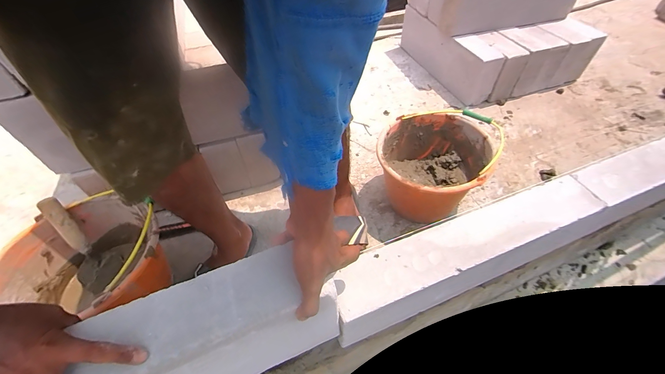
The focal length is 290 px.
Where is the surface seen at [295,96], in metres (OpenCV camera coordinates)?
(-0.032, -0.078, 0.255)

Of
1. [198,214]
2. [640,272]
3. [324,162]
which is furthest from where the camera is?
[640,272]

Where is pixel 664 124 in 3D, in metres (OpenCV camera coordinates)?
(1.199, -0.226, 1.062)

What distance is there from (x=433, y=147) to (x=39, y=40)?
87.3 centimetres

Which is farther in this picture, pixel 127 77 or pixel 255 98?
pixel 127 77

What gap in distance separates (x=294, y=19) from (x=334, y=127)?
0.310 ft

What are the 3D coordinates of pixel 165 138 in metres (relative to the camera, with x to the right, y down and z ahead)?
(-0.262, -0.076, 0.461)

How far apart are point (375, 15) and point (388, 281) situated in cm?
42.1

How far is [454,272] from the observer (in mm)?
520

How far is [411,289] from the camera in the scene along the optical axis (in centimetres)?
50.1

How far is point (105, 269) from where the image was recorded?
698 mm

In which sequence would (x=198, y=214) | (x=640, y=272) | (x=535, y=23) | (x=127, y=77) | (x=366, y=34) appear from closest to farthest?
(x=366, y=34), (x=127, y=77), (x=198, y=214), (x=640, y=272), (x=535, y=23)

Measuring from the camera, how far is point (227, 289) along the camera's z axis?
396 mm

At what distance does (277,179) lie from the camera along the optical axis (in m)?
0.965

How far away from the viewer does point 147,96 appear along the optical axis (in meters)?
0.399

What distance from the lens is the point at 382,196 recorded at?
930 millimetres

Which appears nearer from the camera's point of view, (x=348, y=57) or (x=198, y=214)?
(x=348, y=57)

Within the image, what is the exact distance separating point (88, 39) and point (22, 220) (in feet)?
3.116

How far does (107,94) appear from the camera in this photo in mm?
365

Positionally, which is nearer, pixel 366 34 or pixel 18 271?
pixel 366 34

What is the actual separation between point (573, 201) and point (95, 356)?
0.823 m

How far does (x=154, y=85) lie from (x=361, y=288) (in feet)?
1.446

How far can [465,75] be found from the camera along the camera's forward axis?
1.199m
